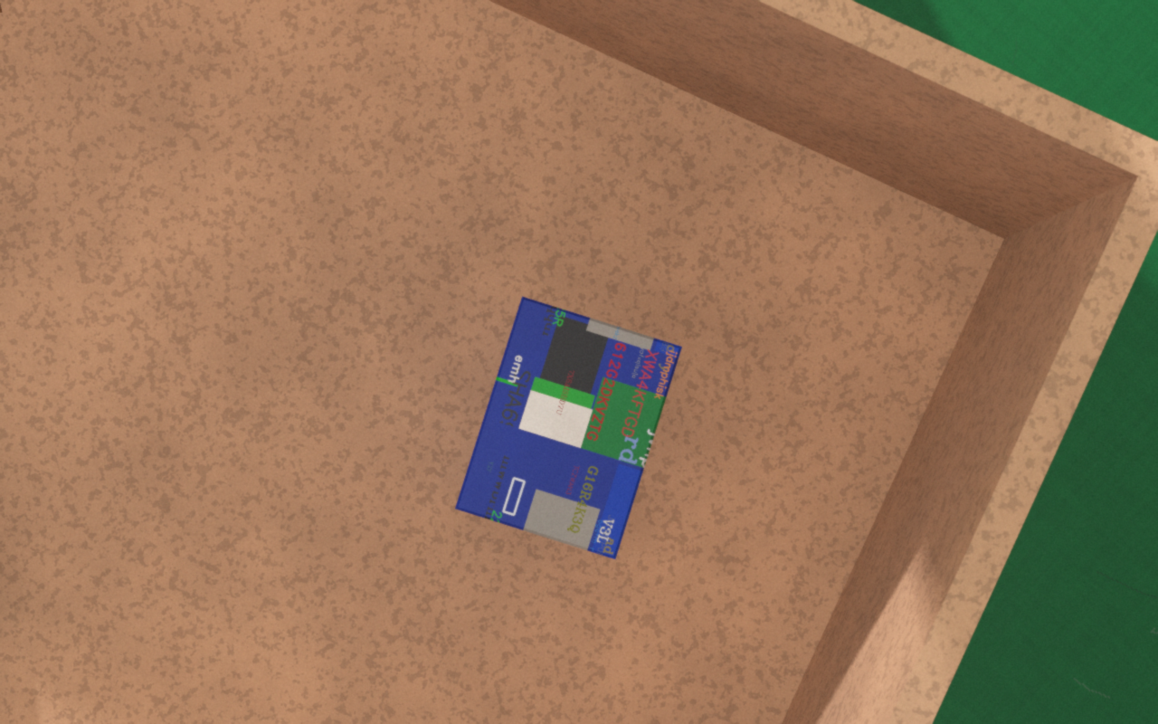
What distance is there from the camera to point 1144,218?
1.743ft

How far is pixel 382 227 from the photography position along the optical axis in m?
0.70

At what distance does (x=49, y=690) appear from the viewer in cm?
69.3

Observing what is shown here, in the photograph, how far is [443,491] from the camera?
69.6cm

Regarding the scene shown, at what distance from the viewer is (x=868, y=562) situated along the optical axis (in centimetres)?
66.8

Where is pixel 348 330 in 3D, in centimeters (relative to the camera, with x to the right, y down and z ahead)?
(-7.3, -1.0, 69.7)

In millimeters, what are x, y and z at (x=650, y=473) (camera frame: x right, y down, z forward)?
(23, 36, 696)

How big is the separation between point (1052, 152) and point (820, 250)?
15.6cm

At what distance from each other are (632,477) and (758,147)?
12.4 cm

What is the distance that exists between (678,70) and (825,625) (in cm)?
18.1

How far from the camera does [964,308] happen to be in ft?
2.29

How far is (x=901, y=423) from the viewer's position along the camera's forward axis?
697 mm

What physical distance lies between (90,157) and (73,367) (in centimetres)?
6.8

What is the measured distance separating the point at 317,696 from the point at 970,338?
23.3 centimetres

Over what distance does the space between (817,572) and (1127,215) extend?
20.1cm

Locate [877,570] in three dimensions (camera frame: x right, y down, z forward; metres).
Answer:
(0.088, 0.062, 0.646)

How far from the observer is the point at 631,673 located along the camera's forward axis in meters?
0.69

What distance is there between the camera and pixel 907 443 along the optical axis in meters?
0.70
